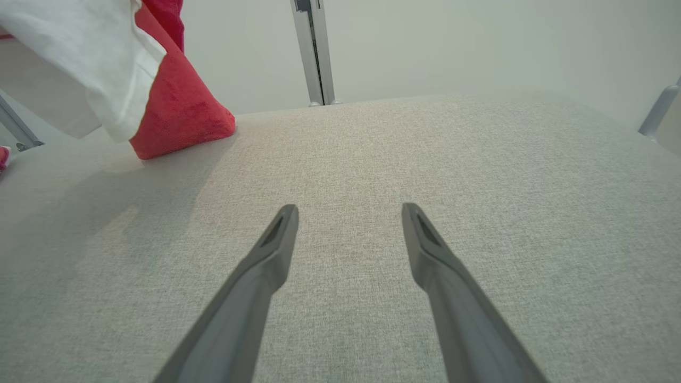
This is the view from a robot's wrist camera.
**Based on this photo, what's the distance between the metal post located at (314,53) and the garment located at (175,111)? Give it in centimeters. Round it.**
I'd say 51 centimeters.

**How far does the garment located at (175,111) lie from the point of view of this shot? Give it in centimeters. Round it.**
29 centimeters.

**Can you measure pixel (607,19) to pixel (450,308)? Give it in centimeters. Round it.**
They're about 98 centimeters apart.

